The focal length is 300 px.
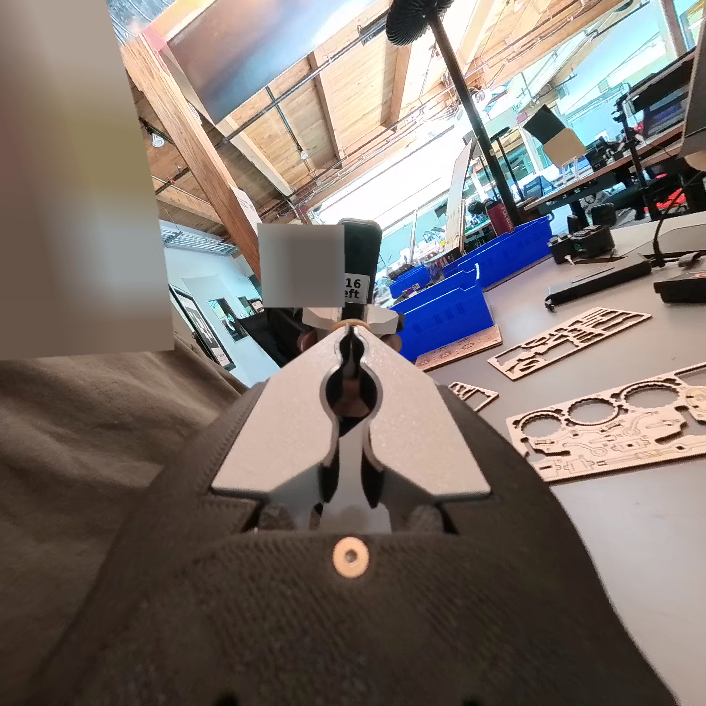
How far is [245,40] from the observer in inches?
77.41

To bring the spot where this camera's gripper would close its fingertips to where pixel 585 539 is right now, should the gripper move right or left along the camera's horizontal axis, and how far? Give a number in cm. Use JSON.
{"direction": "right", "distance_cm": 14.0}

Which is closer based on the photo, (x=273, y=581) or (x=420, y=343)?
(x=273, y=581)

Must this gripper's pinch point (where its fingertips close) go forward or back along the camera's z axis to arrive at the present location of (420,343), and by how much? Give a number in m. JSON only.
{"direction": "forward", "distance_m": 0.470}

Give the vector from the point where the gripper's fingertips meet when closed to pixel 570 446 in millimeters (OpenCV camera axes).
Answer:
(175, 90, 86)

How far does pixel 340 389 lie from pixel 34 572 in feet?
0.56

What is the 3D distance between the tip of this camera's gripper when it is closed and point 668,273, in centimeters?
51.6

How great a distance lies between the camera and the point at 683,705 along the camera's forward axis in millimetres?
113

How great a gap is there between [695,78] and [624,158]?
213.9 cm

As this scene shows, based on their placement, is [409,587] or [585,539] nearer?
[409,587]

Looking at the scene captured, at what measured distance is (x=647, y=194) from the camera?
1.70 m

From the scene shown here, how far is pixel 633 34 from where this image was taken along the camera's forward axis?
459.3cm

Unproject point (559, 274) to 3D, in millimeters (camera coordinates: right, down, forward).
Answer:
(449, -170, 643)

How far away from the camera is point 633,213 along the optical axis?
2400 millimetres

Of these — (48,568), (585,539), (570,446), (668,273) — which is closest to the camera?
(48,568)

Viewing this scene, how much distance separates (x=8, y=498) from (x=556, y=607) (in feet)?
0.75

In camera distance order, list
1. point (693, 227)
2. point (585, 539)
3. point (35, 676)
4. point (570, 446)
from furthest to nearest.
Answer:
point (693, 227) > point (570, 446) > point (585, 539) > point (35, 676)

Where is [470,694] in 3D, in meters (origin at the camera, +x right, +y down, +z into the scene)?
(0.015, 0.043, 0.037)

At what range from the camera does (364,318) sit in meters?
0.17

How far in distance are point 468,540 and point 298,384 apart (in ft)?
0.20

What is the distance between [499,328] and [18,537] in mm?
598

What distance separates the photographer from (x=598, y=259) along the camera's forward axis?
0.60 meters

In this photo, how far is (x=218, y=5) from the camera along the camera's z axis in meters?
1.92

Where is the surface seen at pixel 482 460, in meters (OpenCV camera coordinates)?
(0.031, 0.026, 0.071)

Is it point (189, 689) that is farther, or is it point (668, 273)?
point (668, 273)

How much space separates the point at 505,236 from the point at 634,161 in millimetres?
1404

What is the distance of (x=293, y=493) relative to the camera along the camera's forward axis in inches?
2.63
